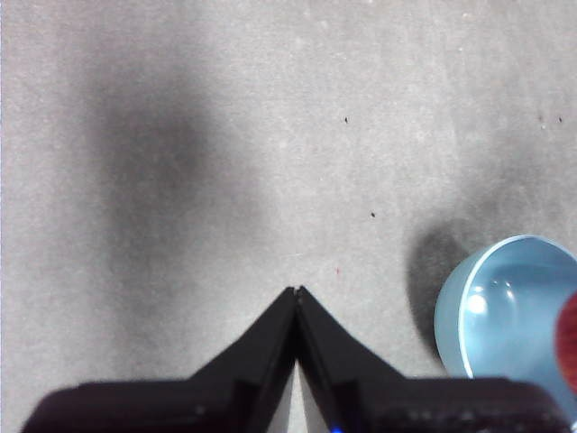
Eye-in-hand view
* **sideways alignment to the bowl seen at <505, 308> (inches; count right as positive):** +6
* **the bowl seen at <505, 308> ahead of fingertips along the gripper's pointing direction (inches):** 6
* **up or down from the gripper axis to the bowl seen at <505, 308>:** down
